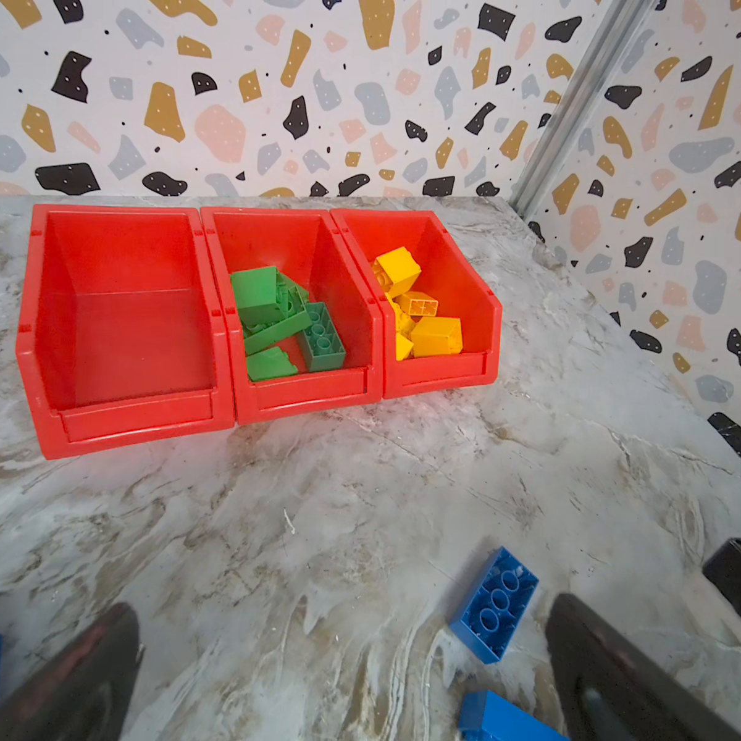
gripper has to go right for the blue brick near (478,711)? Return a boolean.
True
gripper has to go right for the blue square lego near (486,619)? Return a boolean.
True
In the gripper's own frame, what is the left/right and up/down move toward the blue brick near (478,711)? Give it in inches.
3.2 inches to the right; 6.7 inches down
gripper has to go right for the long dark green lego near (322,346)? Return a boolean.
False
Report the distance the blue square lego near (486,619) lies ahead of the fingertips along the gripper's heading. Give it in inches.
About 4.8 inches
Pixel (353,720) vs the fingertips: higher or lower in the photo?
Lower
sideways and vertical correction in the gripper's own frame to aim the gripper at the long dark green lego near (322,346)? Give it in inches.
0.5 inches to the left; 1.7 inches down
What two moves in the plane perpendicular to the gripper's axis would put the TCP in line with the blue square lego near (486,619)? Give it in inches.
3.9 inches to the right; 6.5 inches down
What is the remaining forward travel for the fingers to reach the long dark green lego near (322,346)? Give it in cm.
About 28.5 centimeters
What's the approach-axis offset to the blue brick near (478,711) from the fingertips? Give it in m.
About 0.073 meters
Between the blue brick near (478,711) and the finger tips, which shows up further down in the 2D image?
The blue brick near (478,711)
